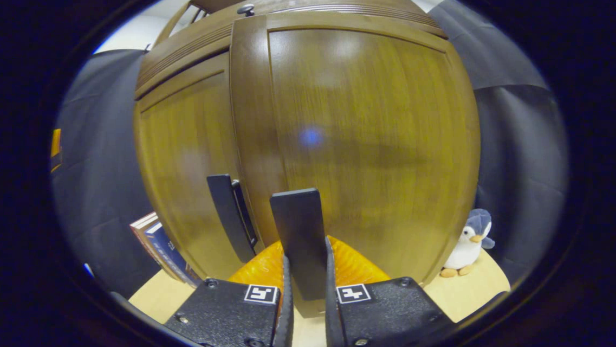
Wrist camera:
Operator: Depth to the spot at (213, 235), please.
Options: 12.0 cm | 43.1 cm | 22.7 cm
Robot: 22.7 cm
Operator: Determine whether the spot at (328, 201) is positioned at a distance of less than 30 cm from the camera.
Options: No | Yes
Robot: Yes
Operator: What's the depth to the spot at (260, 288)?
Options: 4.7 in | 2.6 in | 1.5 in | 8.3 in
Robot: 2.6 in
